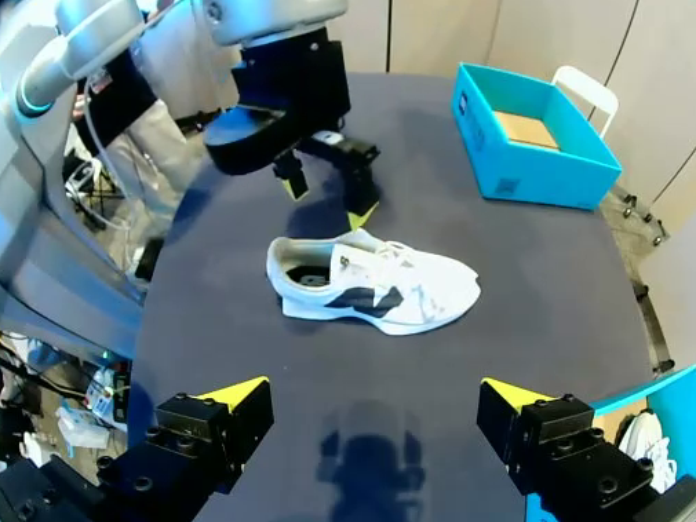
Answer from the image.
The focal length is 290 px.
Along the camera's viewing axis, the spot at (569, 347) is 352 mm out.
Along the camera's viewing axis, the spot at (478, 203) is 508 mm out.
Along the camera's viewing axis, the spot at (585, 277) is 410 mm out.
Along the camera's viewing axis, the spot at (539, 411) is 65 mm out.
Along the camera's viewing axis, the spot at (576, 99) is 1237 mm out.
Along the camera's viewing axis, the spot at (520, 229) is 472 mm out.
